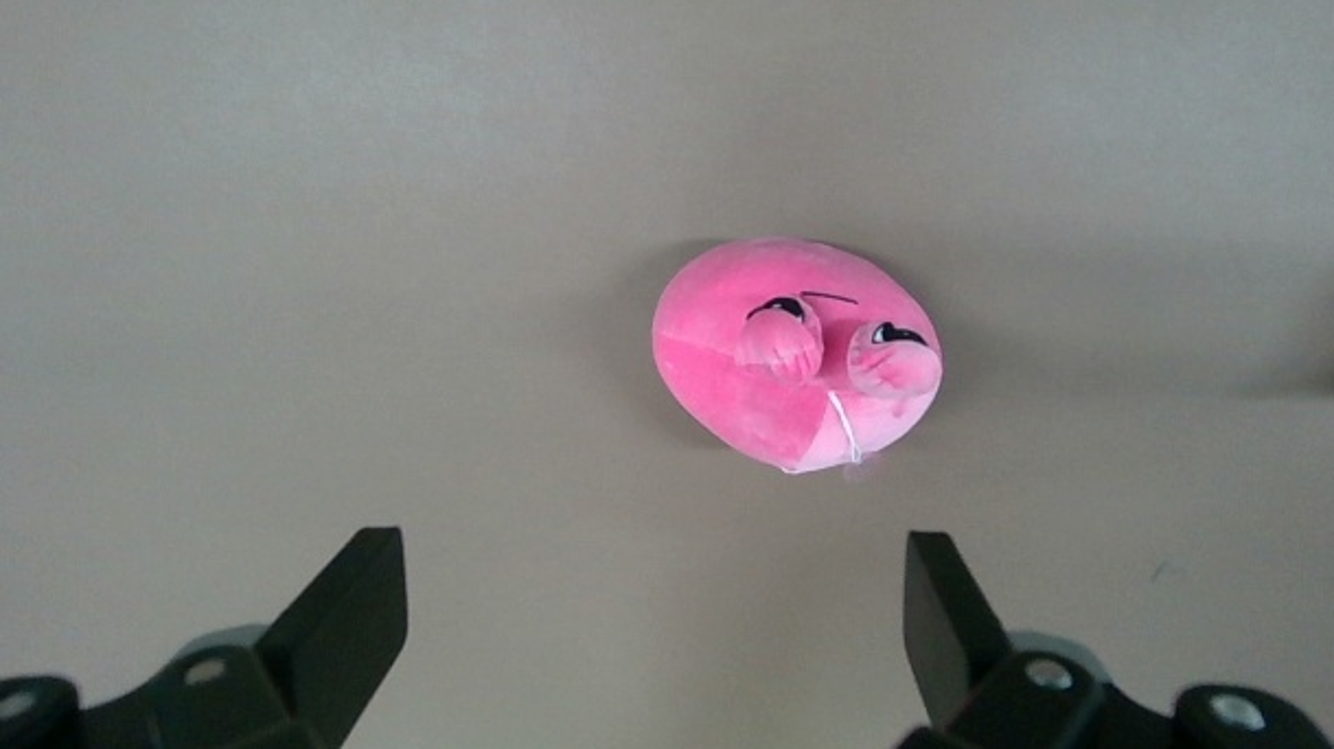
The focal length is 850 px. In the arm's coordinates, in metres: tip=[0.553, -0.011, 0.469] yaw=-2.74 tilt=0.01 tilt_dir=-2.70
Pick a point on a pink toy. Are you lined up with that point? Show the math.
Pink toy: at (796, 353)
Spot straight below the gripper: (685, 307)
Gap right in the picture ≈ 0.060 m
Gap up in the picture ≈ -0.014 m
Picture right, in the arm's axes = (cos(yaw), sin(yaw)) = (cos(-2.74), sin(-2.74)) = (-0.920, -0.391)
Picture up, in the arm's axes = (-sin(yaw), cos(yaw)) = (0.391, -0.920)
Move = gap right * picture right + gap up * picture up = 0.060 * (-0.920, -0.391) + (-0.014) * (0.391, -0.920) = (-0.061, -0.011) m
Goal = tip + move = (0.553, -0.011) + (-0.061, -0.011) = (0.492, -0.022) m
Distance to move = sqrt((-0.061)^2 + (-0.011)^2) = 0.062 m
Lined up (within 0.02 m)? 0.062 >= 0.02, so no
